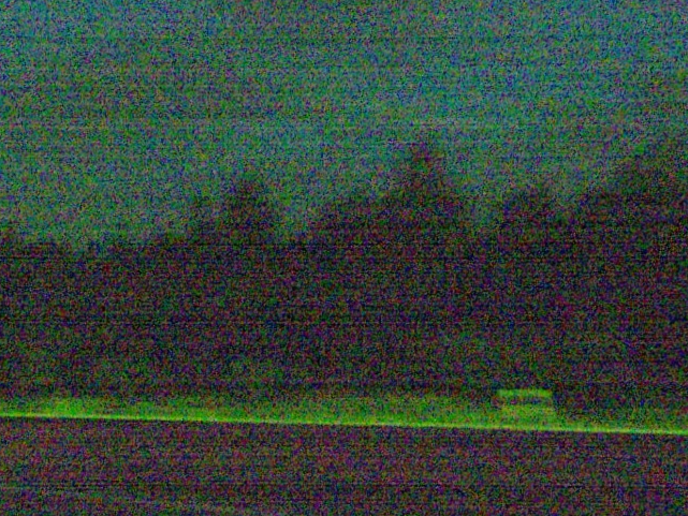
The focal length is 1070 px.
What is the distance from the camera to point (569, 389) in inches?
1613

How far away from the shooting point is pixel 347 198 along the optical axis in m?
69.0

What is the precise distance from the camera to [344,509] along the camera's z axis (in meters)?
11.2

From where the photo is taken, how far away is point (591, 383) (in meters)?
41.4

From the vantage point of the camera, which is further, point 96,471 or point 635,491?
point 96,471

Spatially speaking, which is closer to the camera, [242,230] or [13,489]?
[13,489]

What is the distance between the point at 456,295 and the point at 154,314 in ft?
78.5

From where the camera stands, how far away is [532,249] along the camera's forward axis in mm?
58524

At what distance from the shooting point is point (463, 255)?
6418cm

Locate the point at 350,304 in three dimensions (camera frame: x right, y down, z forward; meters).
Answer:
(0.35, 3.07, 72.30)

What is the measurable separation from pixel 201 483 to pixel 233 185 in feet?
200

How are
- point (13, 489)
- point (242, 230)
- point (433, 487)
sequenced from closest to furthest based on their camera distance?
1. point (433, 487)
2. point (13, 489)
3. point (242, 230)

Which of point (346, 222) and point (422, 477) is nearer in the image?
point (422, 477)

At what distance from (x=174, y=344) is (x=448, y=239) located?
955 inches

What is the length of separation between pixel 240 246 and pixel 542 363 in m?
33.3

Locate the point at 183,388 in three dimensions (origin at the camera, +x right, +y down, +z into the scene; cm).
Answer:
(-812, 637, 5301)

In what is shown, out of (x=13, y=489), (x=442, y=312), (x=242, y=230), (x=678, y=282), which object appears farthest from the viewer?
(x=242, y=230)

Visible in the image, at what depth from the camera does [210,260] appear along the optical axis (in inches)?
2898

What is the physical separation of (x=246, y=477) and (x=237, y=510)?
1.41 m

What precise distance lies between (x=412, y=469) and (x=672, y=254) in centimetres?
4531

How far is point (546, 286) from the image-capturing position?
5847 cm

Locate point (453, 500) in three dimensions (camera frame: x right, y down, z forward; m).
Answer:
(1.11, 2.41, 10.86)

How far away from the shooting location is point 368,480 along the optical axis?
11.6 metres
